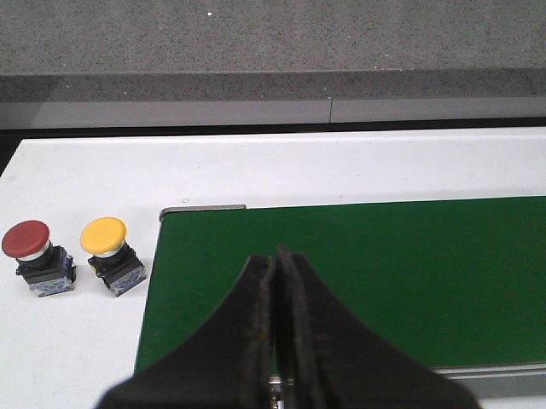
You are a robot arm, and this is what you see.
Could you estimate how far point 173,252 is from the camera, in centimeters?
Depth: 35.5 centimeters.
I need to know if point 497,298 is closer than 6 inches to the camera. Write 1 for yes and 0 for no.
0
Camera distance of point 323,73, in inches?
Depth: 19.5 inches.
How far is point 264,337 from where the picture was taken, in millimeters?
Its depth is about 74 millimeters.
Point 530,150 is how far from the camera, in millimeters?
Looks like 534 millimeters.
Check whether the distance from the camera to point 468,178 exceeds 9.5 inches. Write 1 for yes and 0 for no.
1
